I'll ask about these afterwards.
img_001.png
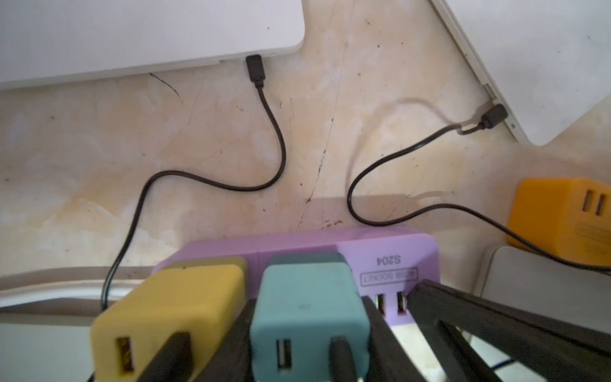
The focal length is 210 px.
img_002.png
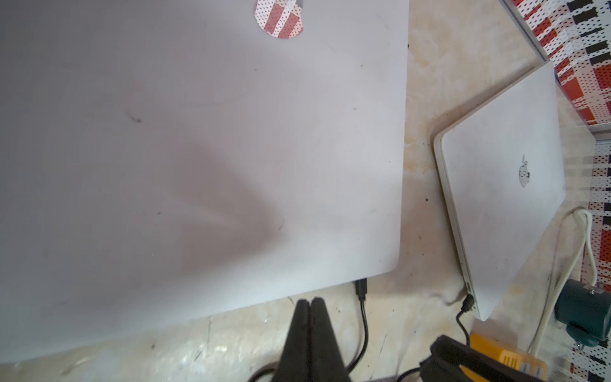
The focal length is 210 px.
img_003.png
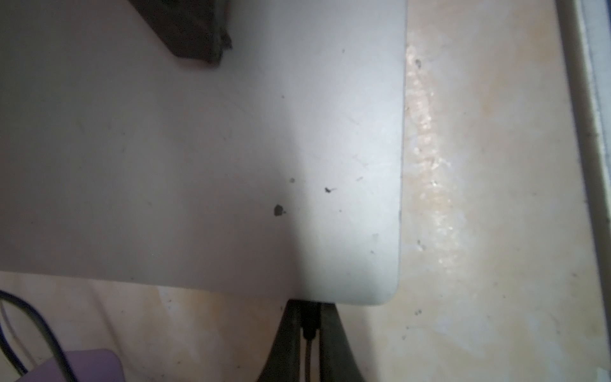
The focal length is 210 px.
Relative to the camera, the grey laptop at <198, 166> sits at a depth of 85 mm.
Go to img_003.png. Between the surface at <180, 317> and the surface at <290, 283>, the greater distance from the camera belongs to the surface at <180, 317>.
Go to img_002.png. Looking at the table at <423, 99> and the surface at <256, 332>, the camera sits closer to the surface at <256, 332>.
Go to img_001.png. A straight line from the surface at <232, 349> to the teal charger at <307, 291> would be 34 mm long.
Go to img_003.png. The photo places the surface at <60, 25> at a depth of 91 mm.
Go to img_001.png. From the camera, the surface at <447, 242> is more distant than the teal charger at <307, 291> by 66 mm.
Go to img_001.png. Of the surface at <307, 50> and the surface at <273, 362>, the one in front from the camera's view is the surface at <273, 362>.
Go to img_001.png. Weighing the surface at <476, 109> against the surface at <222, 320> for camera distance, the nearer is the surface at <222, 320>.
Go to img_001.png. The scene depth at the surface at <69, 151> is 134 mm.
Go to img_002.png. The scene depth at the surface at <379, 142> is 155 mm.
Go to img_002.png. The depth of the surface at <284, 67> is 118 mm.
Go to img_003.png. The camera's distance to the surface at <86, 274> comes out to 100 mm.
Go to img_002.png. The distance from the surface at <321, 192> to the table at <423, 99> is 144 mm.
